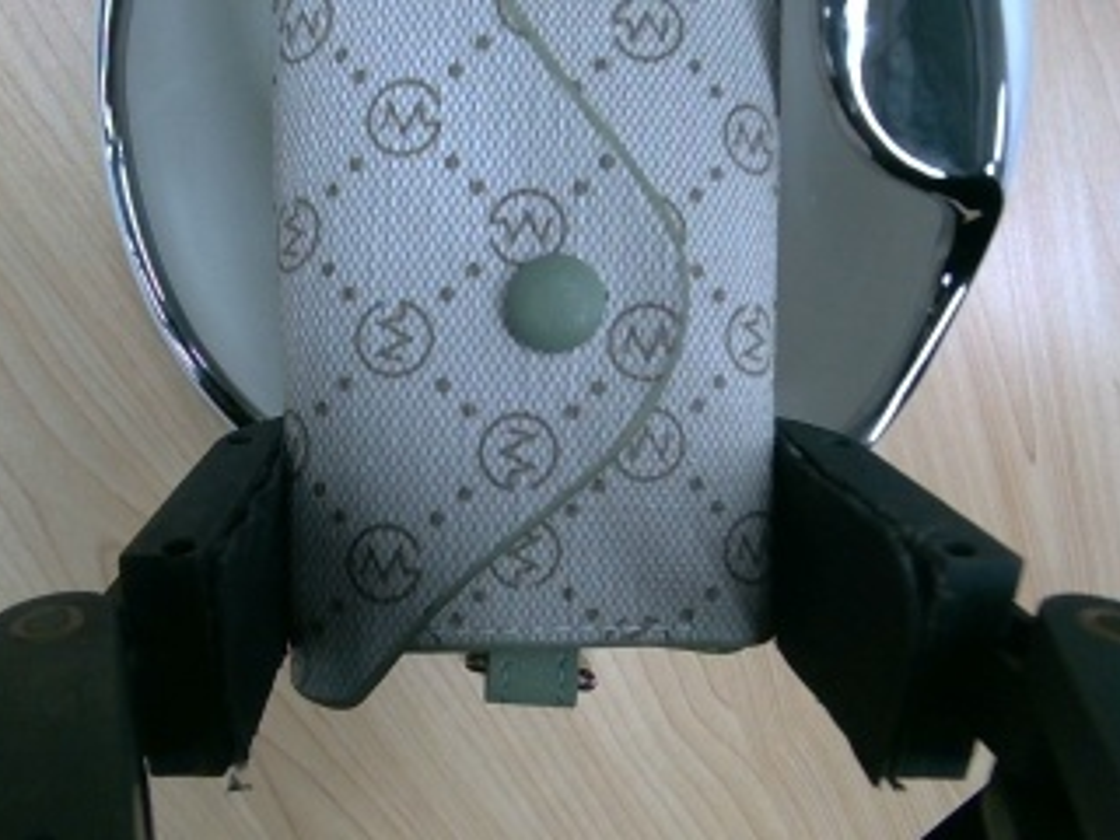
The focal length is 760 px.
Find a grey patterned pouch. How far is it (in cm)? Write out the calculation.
Location: (530, 330)
Edge pixels: (292, 353), (771, 353)
Size in pixels = 771 − 292 = 479 px
Real size ≈ 5.2 cm
Distance from the camera = focal length × real size / size in pixels = 760 × 5.2 / 479 = 8.3 cm
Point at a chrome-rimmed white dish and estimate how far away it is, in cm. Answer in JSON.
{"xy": [169, 264], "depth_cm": 11.3}
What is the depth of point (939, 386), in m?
0.258
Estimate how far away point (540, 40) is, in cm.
7.9
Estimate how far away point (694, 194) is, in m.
0.082
